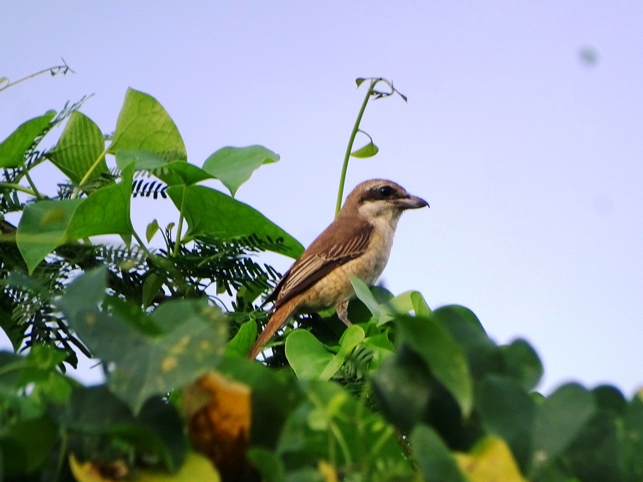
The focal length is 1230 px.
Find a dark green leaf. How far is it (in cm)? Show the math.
Pixel: (228, 218)
Edges: (167, 192), (302, 248)
Apparent size = sqrt((302 - 167)^2 + (248 - 192)^2) = 146 px
Real size ≈ 10.3 cm
Depth = focal length * real size / apparent size = 1230 * 10.3 / 146 = 86.8 cm
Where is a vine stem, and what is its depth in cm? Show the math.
Pixel: (350, 144)
Edges: (335, 216), (372, 78)
Apparent size = sqrt((372 - 335)^2 + (216 - 78)^2) = 143 px
Real size ≈ 11.0 cm
Depth = focal length * real size / apparent size = 1230 * 11.0 / 143 = 94.6 cm
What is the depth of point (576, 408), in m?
0.576
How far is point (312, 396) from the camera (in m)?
0.577
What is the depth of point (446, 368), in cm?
57.3
